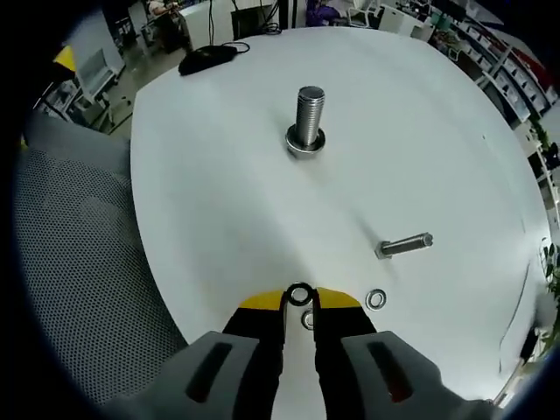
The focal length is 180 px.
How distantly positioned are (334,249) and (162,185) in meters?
0.18

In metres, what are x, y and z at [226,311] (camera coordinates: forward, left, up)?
(0.127, 0.054, -0.084)

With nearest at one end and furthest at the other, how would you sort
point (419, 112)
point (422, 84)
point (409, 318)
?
point (409, 318), point (419, 112), point (422, 84)

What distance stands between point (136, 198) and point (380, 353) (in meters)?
0.24

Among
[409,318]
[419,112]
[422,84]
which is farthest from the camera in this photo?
[422,84]

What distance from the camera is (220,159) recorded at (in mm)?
168

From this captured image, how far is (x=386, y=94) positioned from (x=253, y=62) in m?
0.22

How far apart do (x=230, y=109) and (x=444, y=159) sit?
0.28 meters

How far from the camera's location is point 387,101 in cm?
20.6

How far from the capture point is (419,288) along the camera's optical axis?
134 millimetres

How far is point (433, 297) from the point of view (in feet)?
0.43

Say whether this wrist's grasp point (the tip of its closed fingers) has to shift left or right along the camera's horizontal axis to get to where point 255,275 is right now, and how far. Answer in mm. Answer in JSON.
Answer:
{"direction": "left", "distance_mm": 41}

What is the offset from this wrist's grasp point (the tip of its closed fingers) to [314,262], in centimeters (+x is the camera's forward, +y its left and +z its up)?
(1.4, -0.6, 1.3)

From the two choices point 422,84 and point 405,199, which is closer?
point 405,199

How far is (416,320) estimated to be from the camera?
0.12 metres

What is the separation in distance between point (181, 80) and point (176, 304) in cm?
34.0

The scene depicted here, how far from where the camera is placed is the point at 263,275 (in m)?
0.14

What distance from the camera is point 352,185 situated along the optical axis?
0.533 feet

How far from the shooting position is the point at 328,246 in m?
0.15

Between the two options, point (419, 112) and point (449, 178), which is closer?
point (449, 178)

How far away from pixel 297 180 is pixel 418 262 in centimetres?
14.1

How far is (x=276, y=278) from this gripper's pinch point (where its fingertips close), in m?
0.03

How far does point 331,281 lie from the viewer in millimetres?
137

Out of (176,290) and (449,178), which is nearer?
(176,290)

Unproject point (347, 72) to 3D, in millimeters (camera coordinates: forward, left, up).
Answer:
(225, -88, 218)

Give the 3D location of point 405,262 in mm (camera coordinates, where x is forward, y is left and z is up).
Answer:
(142, -103, -49)

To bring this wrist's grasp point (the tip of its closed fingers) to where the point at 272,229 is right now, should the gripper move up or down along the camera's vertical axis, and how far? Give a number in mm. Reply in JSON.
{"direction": "up", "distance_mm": 38}
